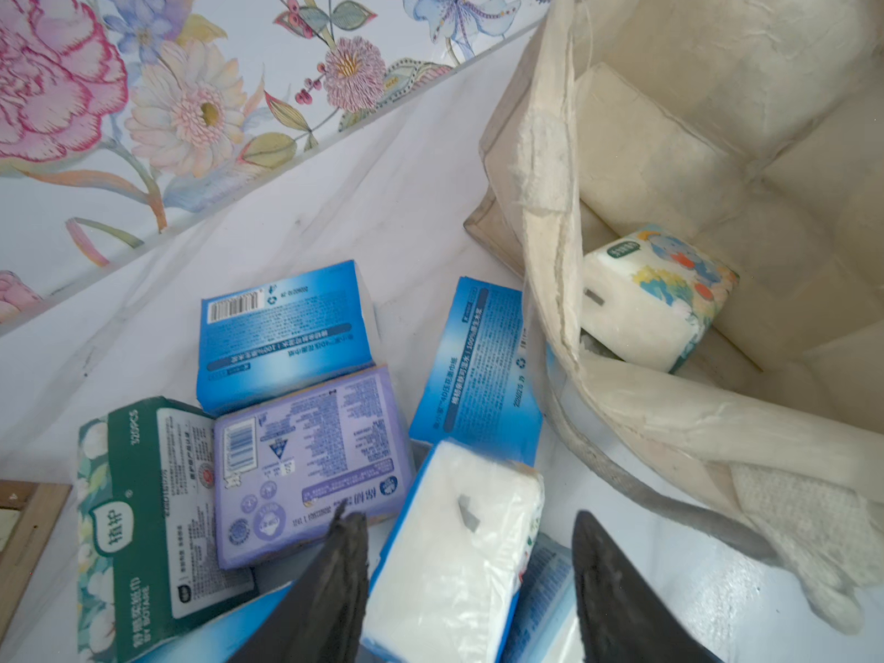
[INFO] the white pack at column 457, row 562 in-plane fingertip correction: left: 1 centimeter and down: 8 centimeters
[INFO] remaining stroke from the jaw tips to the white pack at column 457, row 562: 4 centimeters
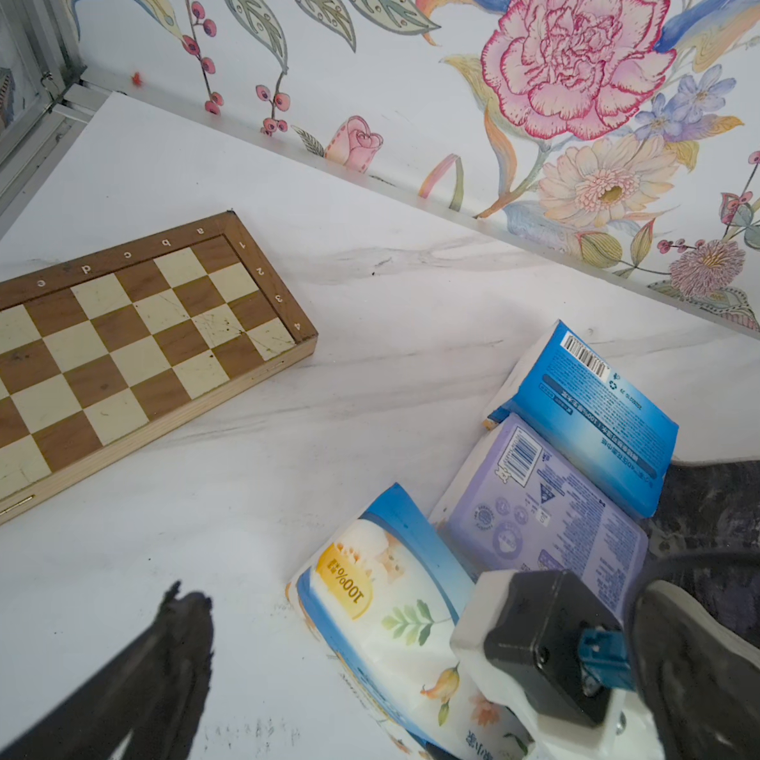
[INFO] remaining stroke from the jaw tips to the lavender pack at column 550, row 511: 16 centimeters
